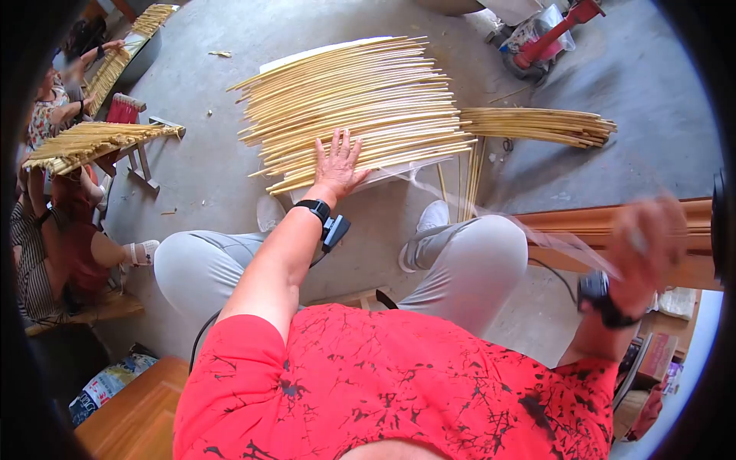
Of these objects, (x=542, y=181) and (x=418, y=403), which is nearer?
(x=418, y=403)

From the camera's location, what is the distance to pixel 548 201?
488mm

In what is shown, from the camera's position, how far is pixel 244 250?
412mm

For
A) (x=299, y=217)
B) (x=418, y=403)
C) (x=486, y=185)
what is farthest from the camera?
(x=486, y=185)

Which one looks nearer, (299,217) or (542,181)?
(299,217)

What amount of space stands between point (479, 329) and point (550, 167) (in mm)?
541

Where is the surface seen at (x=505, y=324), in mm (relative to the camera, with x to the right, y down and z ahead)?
(621, 444, 879)

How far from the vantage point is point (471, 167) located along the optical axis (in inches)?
32.68

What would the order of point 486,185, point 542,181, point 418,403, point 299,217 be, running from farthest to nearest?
point 486,185
point 542,181
point 299,217
point 418,403

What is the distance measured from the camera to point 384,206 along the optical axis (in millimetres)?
751

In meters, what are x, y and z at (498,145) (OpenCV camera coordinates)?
(0.554, -0.352, 0.857)

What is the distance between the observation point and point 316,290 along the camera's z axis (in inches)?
28.99

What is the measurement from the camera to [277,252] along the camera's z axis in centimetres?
29.5

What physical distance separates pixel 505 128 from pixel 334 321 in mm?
755

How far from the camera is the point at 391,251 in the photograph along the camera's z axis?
762 millimetres

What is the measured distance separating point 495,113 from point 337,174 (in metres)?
0.574

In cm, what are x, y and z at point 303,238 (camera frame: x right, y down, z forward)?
(-9.8, 1.7, 33.8)

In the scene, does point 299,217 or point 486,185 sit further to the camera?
point 486,185

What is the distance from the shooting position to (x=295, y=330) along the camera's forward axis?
0.735 feet

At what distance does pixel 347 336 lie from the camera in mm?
214

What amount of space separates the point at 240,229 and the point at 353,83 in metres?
0.553

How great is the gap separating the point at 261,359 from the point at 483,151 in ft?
3.181

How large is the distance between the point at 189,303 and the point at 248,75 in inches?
34.80
